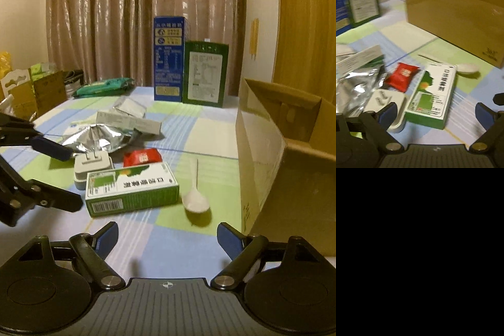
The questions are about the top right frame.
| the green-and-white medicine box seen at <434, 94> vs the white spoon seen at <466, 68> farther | white spoon |
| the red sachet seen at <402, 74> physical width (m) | 0.038 |
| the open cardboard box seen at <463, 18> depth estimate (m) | 0.297 |
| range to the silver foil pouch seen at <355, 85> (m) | 0.226 |
